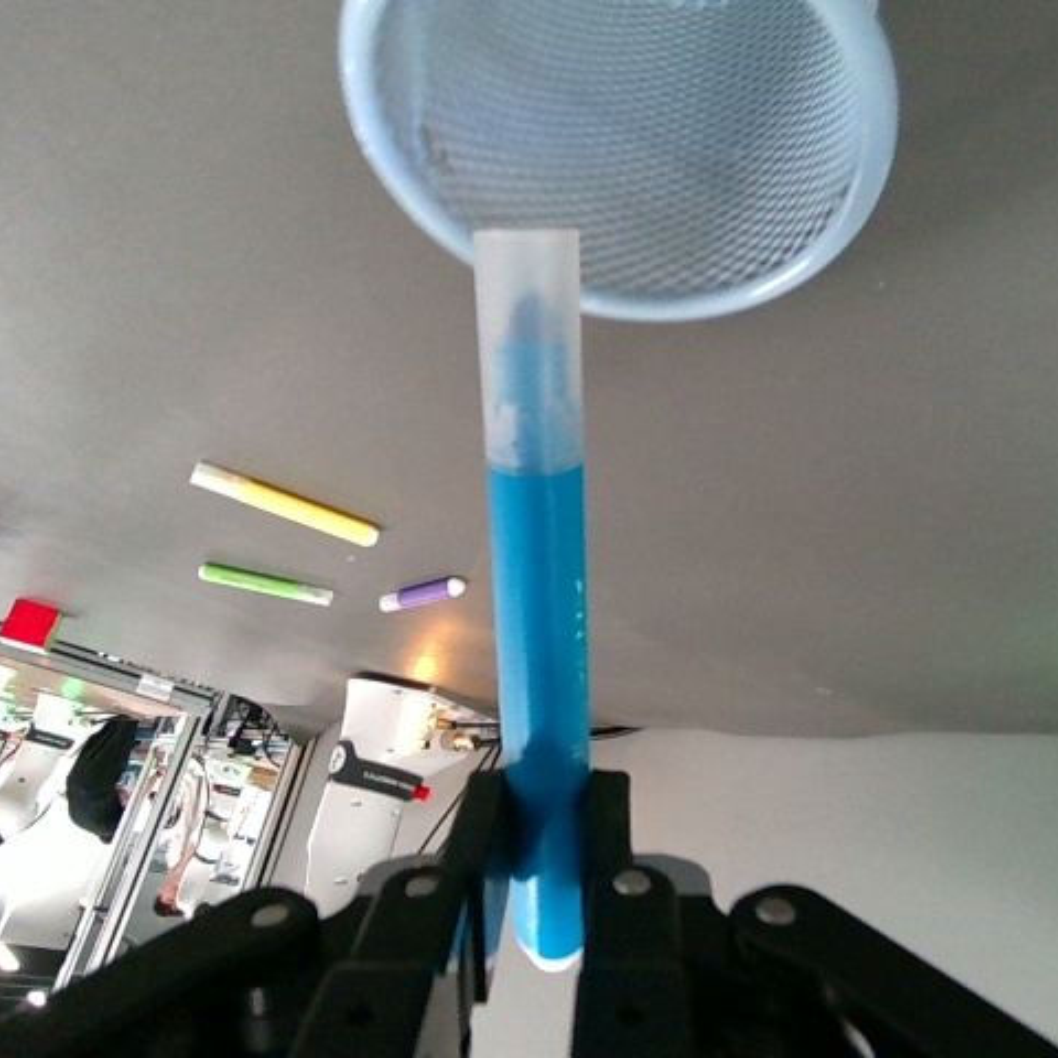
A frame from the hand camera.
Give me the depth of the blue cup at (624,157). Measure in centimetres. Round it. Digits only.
18
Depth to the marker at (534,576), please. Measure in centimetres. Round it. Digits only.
14
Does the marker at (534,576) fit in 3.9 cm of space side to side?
yes
